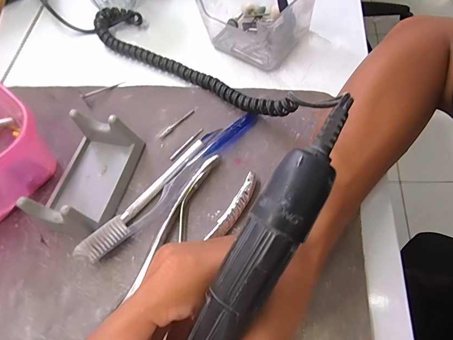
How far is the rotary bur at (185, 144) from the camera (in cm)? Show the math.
Edges: (170, 160), (203, 129)
Physical size: about 4.2 cm
Size in the image = sqrt((203 - 170)^2 + (160 - 129)^2) = 45 px
Focal length: about 310 px
Depth = focal length * physical size / size in the image = 310 * 4.2 / 45 = 28.9 cm
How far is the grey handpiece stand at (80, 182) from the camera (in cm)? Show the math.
Edges: (117, 117), (52, 228)
Physical size: about 10.6 cm
Size in the image = sqrt((117 - 52)^2 + (228 - 117)^2) = 129 px
Depth = focal length * physical size / size in the image = 310 * 10.6 / 129 = 25.5 cm
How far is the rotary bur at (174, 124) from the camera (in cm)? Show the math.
Edges: (158, 138), (194, 109)
Physical size: about 4.4 cm
Size in the image = sqrt((194 - 158)^2 + (138 - 109)^2) = 46 px
Depth = focal length * physical size / size in the image = 310 * 4.4 / 46 = 29.7 cm
